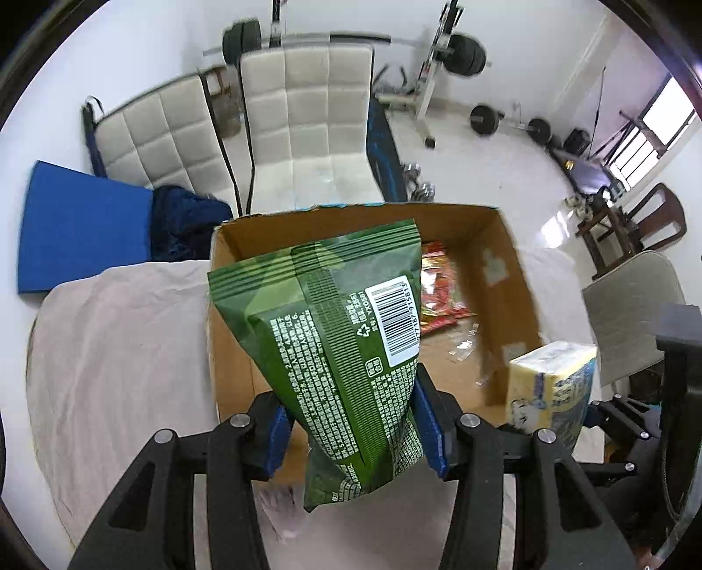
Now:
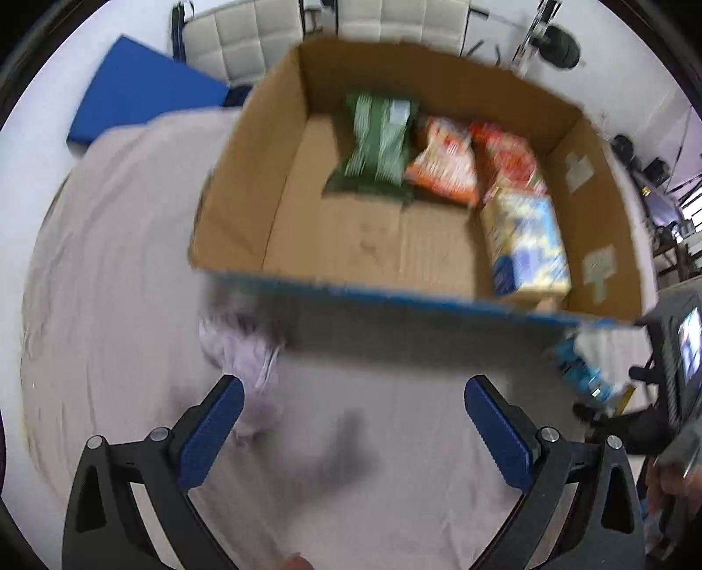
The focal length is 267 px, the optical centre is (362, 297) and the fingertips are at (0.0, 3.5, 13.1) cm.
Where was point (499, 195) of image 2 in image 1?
[426, 331]
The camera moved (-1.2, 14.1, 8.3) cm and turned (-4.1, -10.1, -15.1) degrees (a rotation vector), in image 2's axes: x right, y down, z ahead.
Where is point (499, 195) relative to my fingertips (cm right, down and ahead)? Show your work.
Match in image 1: (426, 331)
Lens distortion: too large to triangulate
Depth ~ 21.0 cm
Right of the camera ~ 12.5 cm
Down from the camera ~ -9.4 cm
Offset = (right, down, depth) - fingertips = (12.5, -9.4, 21.0) - (0.0, 3.5, 13.1) = (12.5, -12.9, 7.9) cm
Would closing now pinch that exact spot? no
